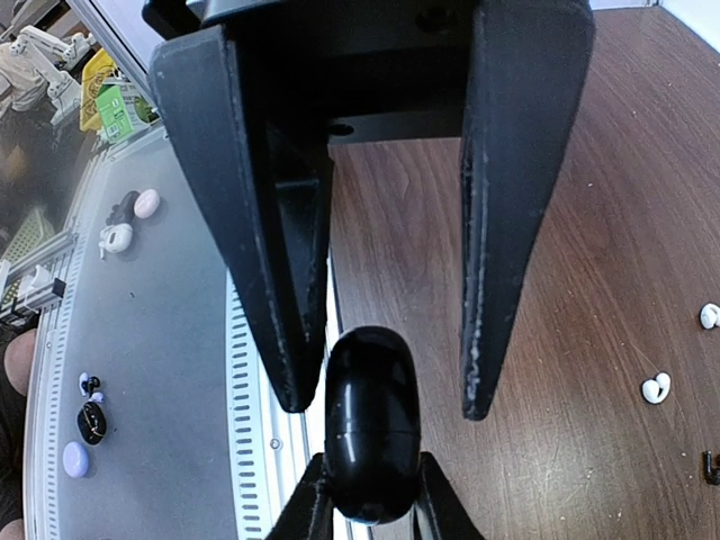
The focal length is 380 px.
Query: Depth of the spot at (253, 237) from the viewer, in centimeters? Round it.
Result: 6
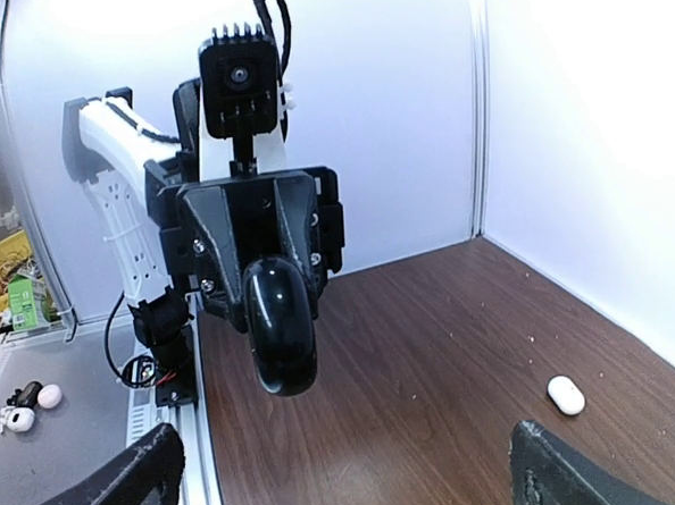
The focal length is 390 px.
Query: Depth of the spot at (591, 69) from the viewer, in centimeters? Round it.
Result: 54
